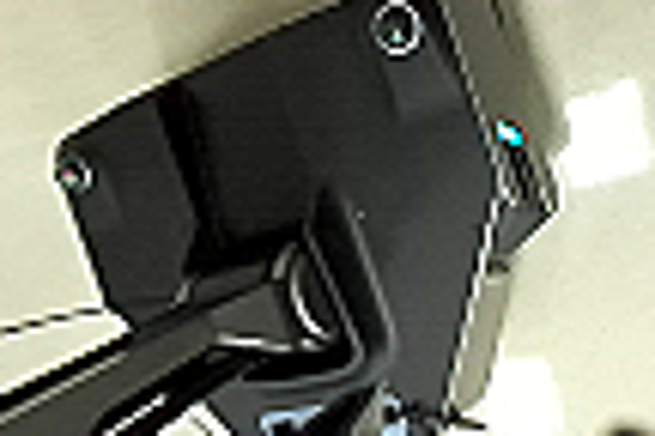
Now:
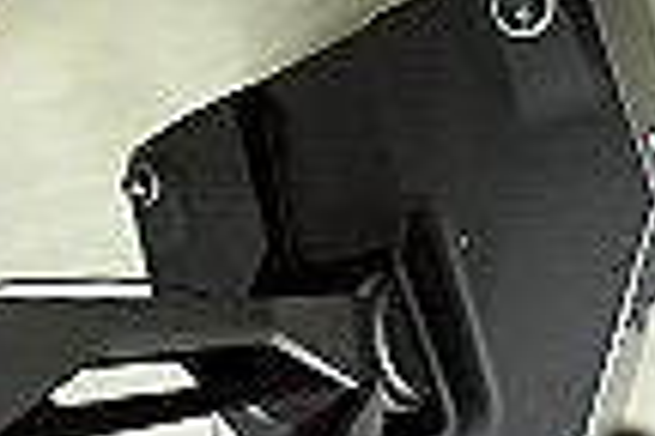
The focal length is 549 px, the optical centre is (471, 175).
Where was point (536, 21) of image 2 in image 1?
[407, 42]
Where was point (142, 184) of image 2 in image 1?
[73, 173]
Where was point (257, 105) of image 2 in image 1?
[177, 98]
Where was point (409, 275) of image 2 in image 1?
[318, 244]
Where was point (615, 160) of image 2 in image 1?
[471, 150]
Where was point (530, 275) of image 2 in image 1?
[413, 237]
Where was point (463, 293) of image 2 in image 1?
[363, 254]
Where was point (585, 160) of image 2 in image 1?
[449, 150]
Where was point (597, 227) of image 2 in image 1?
[459, 200]
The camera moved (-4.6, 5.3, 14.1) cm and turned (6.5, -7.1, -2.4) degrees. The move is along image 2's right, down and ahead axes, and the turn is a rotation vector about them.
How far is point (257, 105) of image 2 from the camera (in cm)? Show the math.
In image 1: (177, 98)
Lens distortion: small
With the camera's turn undone = (177, 98) rotated by (-6.5, 7.1, 2.4) degrees = (264, 153)
Disparity in y = 153 - 105 = 48 px
Pixels from centre = 153 - 175 = -22 px
Depth = (focal length * move down - pixels from centre * move ahead) / disparity = (549 * 5.3 - (-22) * 14.1) / 48 = (2909.7 - (-310.2)) / 48 = 3219.9 / 48 = 67.1 cm
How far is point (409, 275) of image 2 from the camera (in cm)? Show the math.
In image 1: (318, 244)
Lens distortion: small
With the camera's turn undone = (318, 244) rotated by (-6.5, 7.1, 2.4) degrees = (383, 301)
Disparity in x = 383 - 409 = -26 px
Pixels from centre = 383 - 471 = -88 px
Depth = (focal length * move right - pixels from centre * move ahead) / disparity = (549 * (-4.6) - (-88) * 14.1) / (-26) = (-2525.4 - (-1240.8)) / (-26) = -1284.6 / (-26) = 49.4 cm
